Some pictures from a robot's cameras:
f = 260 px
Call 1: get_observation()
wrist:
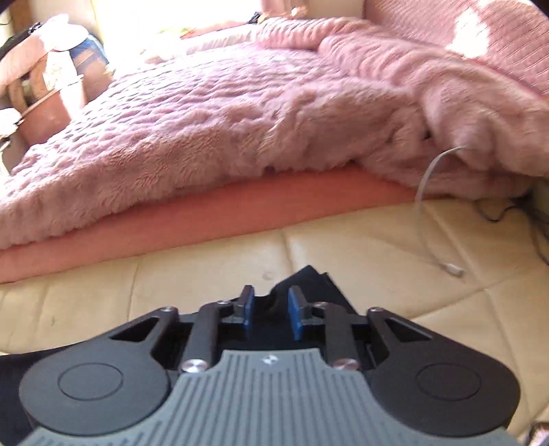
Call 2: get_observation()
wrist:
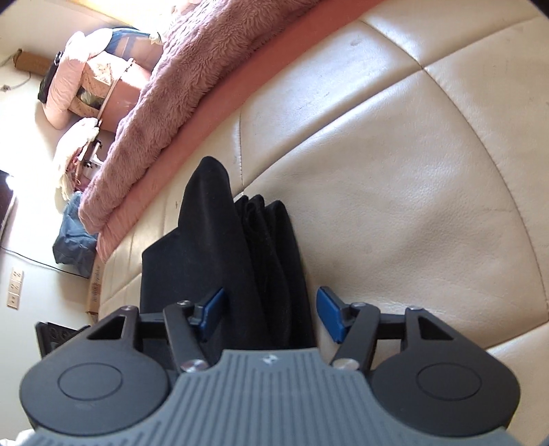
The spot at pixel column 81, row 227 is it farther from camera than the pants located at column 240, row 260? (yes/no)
yes
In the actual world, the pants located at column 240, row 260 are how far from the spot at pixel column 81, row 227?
roughly 1570 millimetres
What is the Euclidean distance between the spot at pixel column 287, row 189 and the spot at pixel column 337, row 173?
Estimated: 44 millimetres.
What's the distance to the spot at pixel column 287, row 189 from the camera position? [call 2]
Around 192 millimetres.
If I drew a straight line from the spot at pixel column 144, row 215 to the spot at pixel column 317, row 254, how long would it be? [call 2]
442 millimetres or so.
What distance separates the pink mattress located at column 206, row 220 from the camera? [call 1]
Its depth is about 327 millimetres.
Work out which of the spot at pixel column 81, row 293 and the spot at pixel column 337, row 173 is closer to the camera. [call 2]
The spot at pixel column 337, row 173, I think.
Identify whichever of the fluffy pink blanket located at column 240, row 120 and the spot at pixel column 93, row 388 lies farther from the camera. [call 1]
The fluffy pink blanket located at column 240, row 120 is more distant.
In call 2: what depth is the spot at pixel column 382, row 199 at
Approximately 136 millimetres.
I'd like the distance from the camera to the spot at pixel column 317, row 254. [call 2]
The camera is 156 millimetres from the spot at pixel column 317, row 254.
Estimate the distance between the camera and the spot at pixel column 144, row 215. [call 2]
The camera is 482 millimetres from the spot at pixel column 144, row 215.
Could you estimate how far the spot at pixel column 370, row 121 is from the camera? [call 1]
Close to 296 millimetres.
